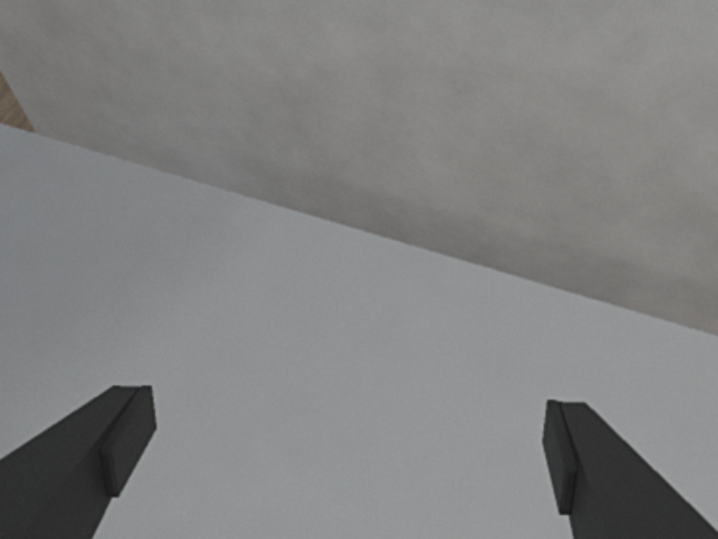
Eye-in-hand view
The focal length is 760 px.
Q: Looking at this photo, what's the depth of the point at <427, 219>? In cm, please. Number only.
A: 71.5
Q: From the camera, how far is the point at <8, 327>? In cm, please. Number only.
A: 43.0
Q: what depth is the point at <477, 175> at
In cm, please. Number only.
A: 63.7
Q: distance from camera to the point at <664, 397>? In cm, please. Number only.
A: 38.5
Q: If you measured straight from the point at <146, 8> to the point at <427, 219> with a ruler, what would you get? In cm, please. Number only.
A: 30.4
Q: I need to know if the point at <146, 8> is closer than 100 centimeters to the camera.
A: yes
